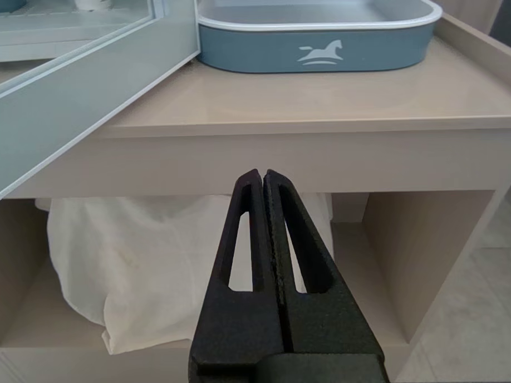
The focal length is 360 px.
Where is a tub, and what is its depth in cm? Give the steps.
Location: (315, 38)
Edge pixels: (199, 36), (432, 36)
Apparent size = 432 - 199 = 233 px
Real size ~ 30.4 cm
Distance = focal length * real size / apparent size = 360 * 30.4 / 233 = 47.0 cm
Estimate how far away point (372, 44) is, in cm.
43.9
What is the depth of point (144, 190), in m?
0.438
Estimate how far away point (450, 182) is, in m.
0.430
